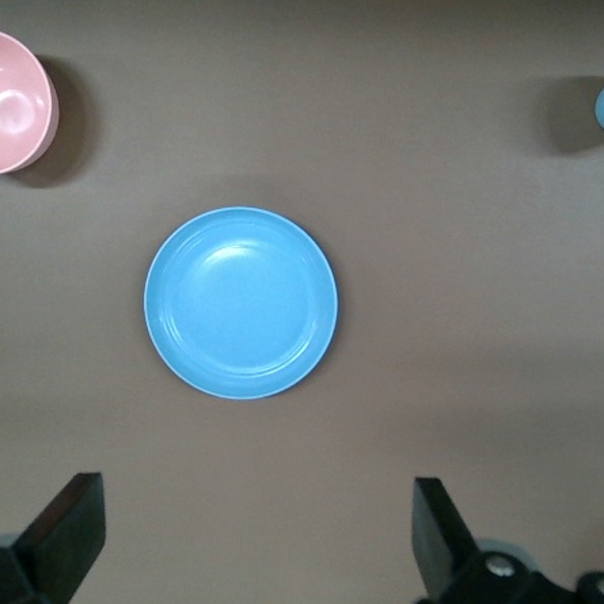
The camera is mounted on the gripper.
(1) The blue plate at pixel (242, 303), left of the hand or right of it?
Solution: left
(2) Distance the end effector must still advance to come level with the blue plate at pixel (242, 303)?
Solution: approx. 40 cm
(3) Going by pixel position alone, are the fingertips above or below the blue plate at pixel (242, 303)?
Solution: below
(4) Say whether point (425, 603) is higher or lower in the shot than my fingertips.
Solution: lower
